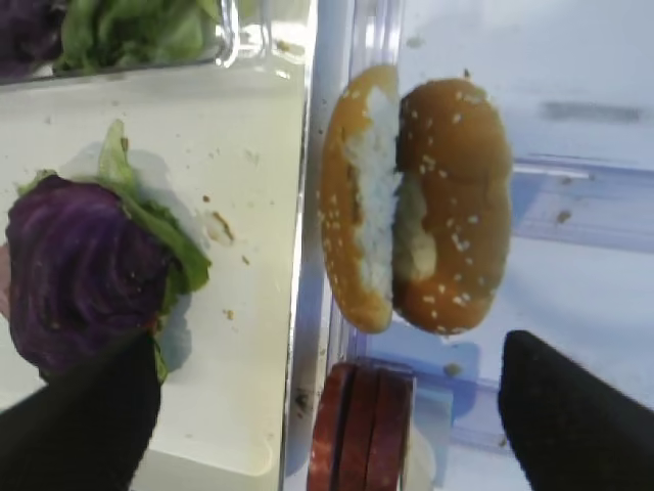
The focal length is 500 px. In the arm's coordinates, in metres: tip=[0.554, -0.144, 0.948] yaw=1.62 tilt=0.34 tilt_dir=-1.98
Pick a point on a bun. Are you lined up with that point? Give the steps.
Bun: at (455, 161)
Where the gripper would land: (365, 309)
Gap right in the picture ≈ 0.024 m
Gap up in the picture ≈ 0.045 m
Picture right, in the arm's axes = (cos(yaw), sin(yaw)) = (cos(1.62), sin(1.62)) = (-0.049, 0.999)
Picture up, in the arm's axes = (-sin(yaw), cos(yaw)) = (-0.999, -0.049)
Move = gap right × picture right + gap up × picture up = 0.024 × (-0.049, 0.999) + 0.045 × (-0.999, -0.049) = (-0.046, 0.022) m
Target = tip + move = (0.554, -0.144) + (-0.046, 0.022) = (0.508, -0.122) m
Length of the move = √((-0.046)² + 0.022²) = 0.051 m
Lined up (within 0.02 m)? 0.051 ≥ 0.02, so no
